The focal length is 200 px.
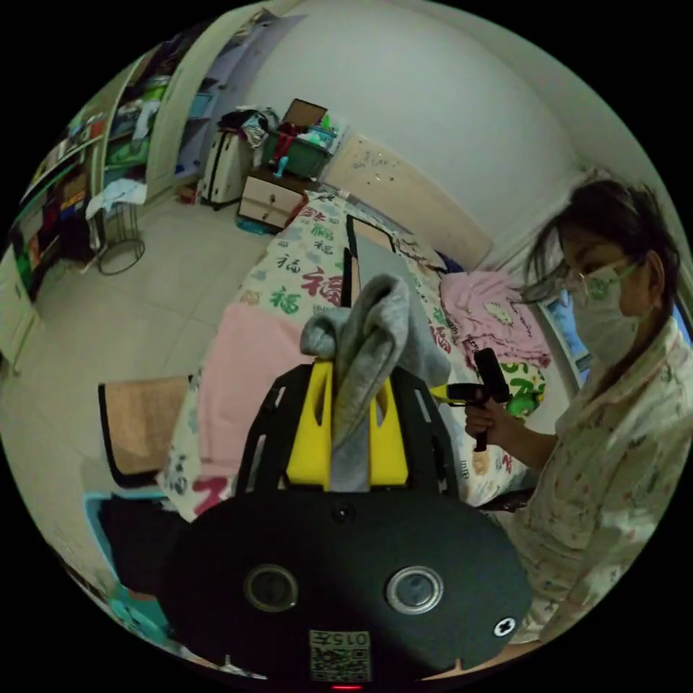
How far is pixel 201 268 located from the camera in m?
1.353

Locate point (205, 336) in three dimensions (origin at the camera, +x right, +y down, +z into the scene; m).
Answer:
(-0.961, -0.125, 1.161)

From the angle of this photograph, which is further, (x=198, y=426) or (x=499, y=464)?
(x=499, y=464)

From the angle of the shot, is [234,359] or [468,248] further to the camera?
[468,248]

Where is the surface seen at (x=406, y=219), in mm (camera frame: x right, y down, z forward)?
(765, -1789, 2279)

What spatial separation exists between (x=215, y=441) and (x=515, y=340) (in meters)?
1.998

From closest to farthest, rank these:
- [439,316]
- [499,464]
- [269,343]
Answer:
[269,343] < [499,464] < [439,316]

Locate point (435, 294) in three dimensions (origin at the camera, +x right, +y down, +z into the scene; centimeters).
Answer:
(81.6, -56.2, 176.8)

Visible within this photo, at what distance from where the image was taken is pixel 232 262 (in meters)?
1.539

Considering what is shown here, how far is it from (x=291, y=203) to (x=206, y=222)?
963mm

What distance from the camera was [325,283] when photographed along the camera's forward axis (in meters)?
1.010

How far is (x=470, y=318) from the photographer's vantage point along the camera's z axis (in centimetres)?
148.3

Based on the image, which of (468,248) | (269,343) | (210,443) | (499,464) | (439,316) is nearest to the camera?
(210,443)

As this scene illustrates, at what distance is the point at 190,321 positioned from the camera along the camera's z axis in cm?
114.0

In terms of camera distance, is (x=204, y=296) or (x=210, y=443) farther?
(x=204, y=296)

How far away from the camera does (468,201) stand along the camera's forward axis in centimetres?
199.7

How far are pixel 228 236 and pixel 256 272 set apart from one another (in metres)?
1.396

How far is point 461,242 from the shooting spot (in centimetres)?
248.9

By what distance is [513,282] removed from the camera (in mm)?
1823

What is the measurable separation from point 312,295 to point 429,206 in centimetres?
236.6

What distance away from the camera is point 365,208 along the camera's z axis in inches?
83.29

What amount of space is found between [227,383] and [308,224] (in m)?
1.293

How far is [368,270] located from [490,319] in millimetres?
1101
